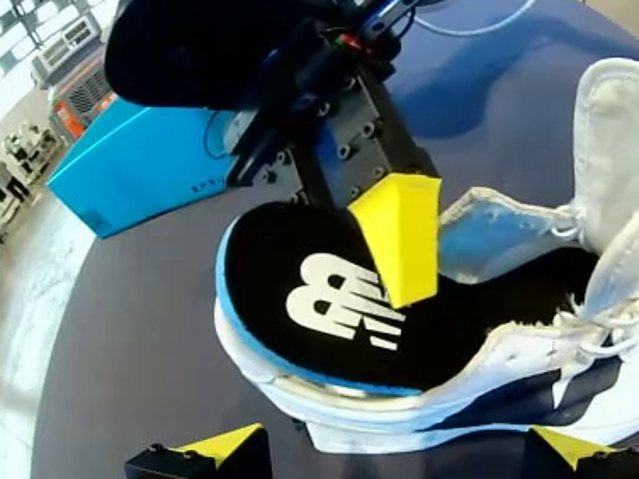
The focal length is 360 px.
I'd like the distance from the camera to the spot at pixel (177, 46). 4.5 in.
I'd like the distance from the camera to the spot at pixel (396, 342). 4.6 in.
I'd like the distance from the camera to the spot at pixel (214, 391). 10.1 in.
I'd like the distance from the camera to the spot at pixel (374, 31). 4.7 in.
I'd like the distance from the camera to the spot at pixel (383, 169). 4.1 in.
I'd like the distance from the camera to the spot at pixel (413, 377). 4.4 in.
